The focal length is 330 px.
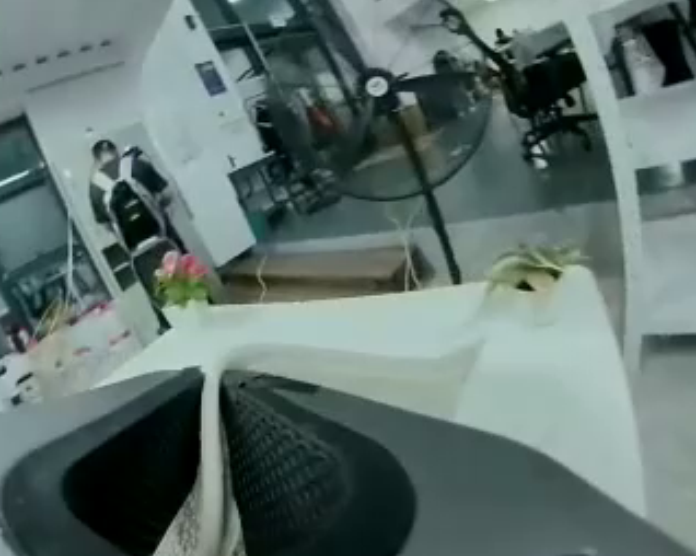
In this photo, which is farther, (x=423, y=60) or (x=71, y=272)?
(x=71, y=272)

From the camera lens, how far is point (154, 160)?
7.913 ft

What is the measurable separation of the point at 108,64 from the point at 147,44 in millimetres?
494

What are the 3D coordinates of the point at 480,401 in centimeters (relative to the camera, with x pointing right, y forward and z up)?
(11.4, 29.3, -10.3)

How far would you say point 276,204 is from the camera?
12.469 ft

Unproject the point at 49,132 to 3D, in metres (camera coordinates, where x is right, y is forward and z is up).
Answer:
(-2.627, 1.957, 1.277)

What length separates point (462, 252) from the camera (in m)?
1.925

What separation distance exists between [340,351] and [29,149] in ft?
11.943

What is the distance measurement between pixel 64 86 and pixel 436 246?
348.9 centimetres

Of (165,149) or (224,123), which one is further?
(224,123)

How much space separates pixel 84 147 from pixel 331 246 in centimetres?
217.7

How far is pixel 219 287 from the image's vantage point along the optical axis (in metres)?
2.869

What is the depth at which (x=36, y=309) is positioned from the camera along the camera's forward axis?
7.177 feet

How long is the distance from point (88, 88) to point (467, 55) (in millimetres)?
3291

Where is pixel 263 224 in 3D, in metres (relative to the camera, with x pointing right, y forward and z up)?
(-0.801, 3.160, 0.514)

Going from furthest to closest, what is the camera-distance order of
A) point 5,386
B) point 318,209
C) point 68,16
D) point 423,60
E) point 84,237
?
point 318,209 > point 84,237 > point 5,386 > point 68,16 > point 423,60

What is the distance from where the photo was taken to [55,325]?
2021 mm

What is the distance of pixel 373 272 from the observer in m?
1.927

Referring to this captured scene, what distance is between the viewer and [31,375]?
1.871 meters

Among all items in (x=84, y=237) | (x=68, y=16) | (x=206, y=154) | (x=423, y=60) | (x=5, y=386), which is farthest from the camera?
(x=206, y=154)

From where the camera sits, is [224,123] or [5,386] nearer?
[5,386]

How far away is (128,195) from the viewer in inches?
62.44

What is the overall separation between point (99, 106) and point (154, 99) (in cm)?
61.1
